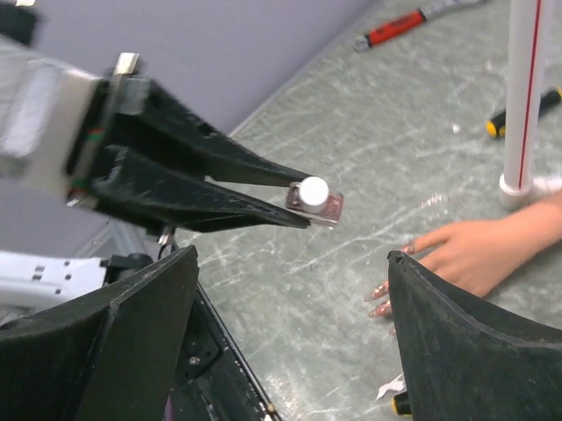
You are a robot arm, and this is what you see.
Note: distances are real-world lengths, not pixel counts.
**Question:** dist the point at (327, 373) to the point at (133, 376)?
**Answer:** About 39.5cm, straight-line.

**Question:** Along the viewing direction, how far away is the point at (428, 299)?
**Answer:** Roughly 9.5cm from the viewpoint.

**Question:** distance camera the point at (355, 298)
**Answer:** Maybe 47.9cm.

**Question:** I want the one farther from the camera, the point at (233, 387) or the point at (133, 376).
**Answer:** It would be the point at (233, 387).

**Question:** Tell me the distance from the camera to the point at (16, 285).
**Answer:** Roughly 42.5cm.

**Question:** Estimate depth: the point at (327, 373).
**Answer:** Roughly 45.0cm.

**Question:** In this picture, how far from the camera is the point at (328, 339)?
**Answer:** It's about 46.8cm away.

